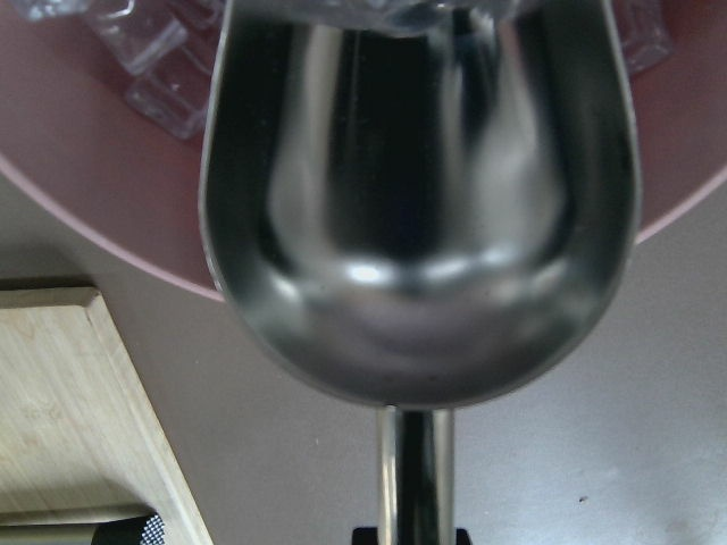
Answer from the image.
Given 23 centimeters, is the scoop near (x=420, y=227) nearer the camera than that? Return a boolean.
True
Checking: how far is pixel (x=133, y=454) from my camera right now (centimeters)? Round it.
The range from the camera to pixel (x=133, y=454) is 31 centimeters.
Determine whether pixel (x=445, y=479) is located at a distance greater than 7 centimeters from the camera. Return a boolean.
True
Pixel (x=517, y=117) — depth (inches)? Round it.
Pixel (x=517, y=117) lies at roughly 5 inches from the camera.
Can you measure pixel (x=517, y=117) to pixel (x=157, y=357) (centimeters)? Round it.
Measured in 3D, the distance from pixel (x=517, y=117) to pixel (x=157, y=357) is 23 centimeters.
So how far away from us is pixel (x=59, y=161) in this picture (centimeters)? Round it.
The depth of pixel (x=59, y=161) is 13 centimeters.
